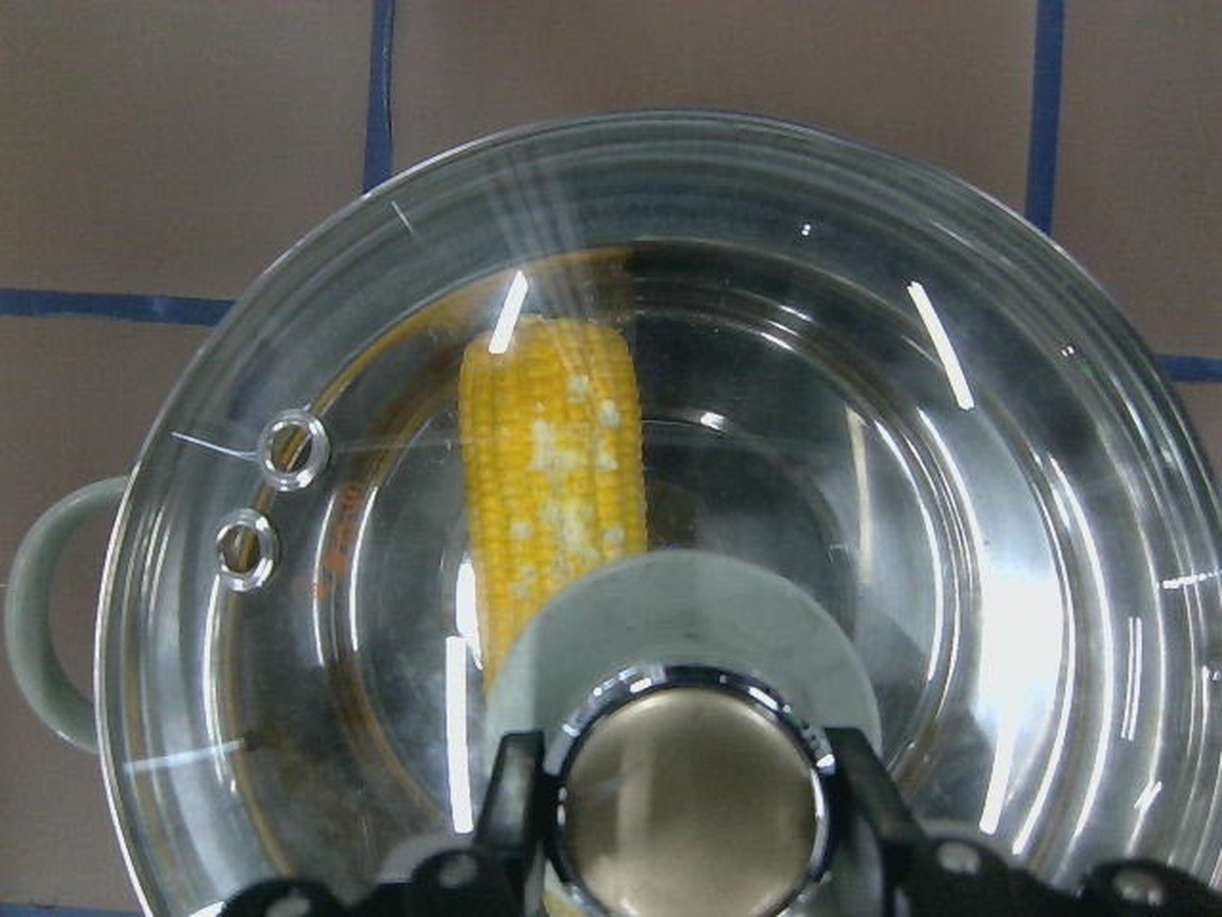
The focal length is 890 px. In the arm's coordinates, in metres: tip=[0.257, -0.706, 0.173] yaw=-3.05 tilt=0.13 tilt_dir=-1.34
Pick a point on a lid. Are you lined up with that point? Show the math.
Lid: pixel (596, 342)
Where the gripper would land: (680, 778)
Error right in the picture: about -0.016 m
Error up in the picture: about 0.089 m
Picture right, in the arm's axes = (cos(yaw), sin(yaw)) = (cos(-3.05), sin(-3.05)) = (-0.996, -0.091)
Picture up, in the arm's axes = (-sin(yaw), cos(yaw)) = (0.091, -0.996)
Move = error right * picture right + error up * picture up = -0.016 * (-0.996, -0.091) + 0.089 * (0.091, -0.996) = (0.024, -0.087) m
Target = tip + move = (0.257, -0.706) + (0.024, -0.087) = (0.281, -0.793) m
Distance to move = sqrt(0.024^2 + (-0.087)^2) = 0.090 m
Lined up (within 0.02 m)? 0.090 >= 0.02, so no
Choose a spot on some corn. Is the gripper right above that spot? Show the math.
Corn: pixel (548, 409)
Where the gripper would land: (680, 778)
Error right in the picture: about -0.029 m
Error up in the picture: about 0.072 m
Picture right, in the arm's axes = (cos(yaw), sin(yaw)) = (cos(-3.05), sin(-3.05)) = (-0.996, -0.091)
Picture up, in the arm's axes = (-sin(yaw), cos(yaw)) = (0.091, -0.996)
Move = error right * picture right + error up * picture up = -0.029 * (-0.996, -0.091) + 0.072 * (0.091, -0.996) = (0.035, -0.069) m
Target = tip + move = (0.257, -0.706) + (0.035, -0.069) = (0.292, -0.775) m
Distance to move = sqrt(0.035^2 + (-0.069)^2) = 0.077 m
Lined up (within 0.02 m)? 0.077 >= 0.02, so no
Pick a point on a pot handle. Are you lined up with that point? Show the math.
Pot handle: pixel (58, 702)
Where the gripper would land: (680, 778)
Error right in the picture: about -0.145 m
Error up in the picture: about 0.003 m
Picture right, in the arm's axes = (cos(yaw), sin(yaw)) = (cos(-3.05), sin(-3.05)) = (-0.996, -0.091)
Picture up, in the arm's axes = (-sin(yaw), cos(yaw)) = (0.091, -0.996)
Move = error right * picture right + error up * picture up = -0.145 * (-0.996, -0.091) + 0.003 * (0.091, -0.996) = (0.145, 0.010) m
Target = tip + move = (0.257, -0.706) + (0.145, 0.010) = (0.402, -0.696) m
Distance to move = sqrt(0.145^2 + 0.010^2) = 0.145 m
Lined up (within 0.02 m)? 0.145 >= 0.02, so no
